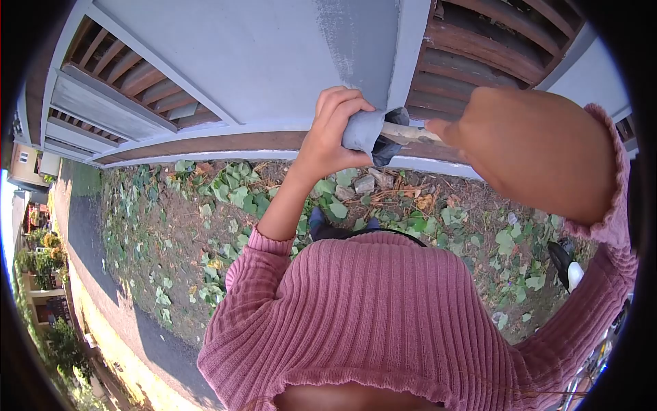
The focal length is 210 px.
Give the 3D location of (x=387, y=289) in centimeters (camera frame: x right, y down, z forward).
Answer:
(6.4, 8.2, 19.0)

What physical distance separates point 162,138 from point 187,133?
0.870 ft

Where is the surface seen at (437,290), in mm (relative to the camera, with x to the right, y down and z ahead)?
(116, 86, 180)

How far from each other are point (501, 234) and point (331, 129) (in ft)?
5.325

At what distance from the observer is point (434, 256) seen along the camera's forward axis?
0.718 ft

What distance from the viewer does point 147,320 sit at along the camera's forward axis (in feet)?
4.635

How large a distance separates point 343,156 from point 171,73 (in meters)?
0.565

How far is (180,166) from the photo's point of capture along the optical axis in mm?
1401

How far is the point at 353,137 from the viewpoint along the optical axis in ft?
0.712

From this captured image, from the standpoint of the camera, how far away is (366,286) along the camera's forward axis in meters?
0.196

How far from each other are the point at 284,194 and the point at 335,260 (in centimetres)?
12.2

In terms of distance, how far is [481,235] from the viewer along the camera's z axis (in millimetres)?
1160

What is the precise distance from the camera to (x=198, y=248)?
143.1cm

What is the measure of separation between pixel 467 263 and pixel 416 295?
1375 millimetres

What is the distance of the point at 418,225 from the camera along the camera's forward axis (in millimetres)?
1209

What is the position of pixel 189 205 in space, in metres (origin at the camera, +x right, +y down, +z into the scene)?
(-1.097, -0.014, 1.483)

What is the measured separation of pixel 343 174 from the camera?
4.130ft
